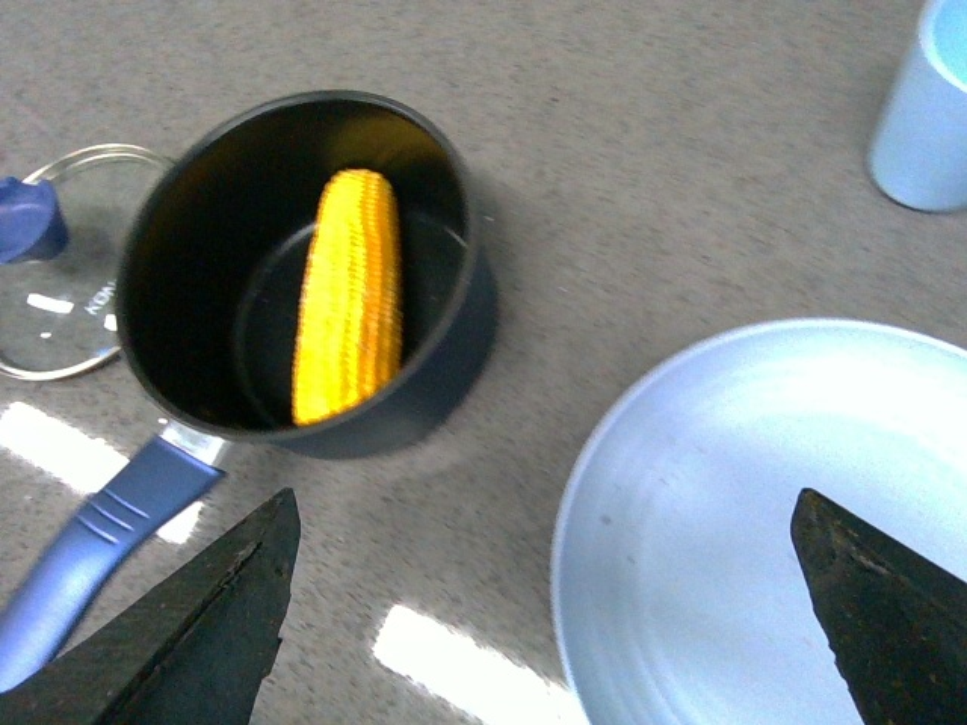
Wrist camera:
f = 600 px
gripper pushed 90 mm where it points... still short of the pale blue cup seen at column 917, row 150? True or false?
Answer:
true
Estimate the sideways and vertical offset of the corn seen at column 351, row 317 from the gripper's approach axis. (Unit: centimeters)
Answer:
left: 7.2 cm / down: 5.3 cm
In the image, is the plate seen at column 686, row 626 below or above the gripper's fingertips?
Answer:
below
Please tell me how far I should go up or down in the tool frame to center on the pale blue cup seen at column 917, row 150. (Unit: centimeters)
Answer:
up: 2.1 cm
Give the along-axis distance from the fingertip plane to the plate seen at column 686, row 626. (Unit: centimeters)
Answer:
8.9 cm
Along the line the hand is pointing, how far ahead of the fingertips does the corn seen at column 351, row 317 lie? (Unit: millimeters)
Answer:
186 mm
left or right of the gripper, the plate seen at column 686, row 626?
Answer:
right
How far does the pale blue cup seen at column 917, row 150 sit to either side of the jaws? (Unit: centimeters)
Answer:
right: 18.7 cm
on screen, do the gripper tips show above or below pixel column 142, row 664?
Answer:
above
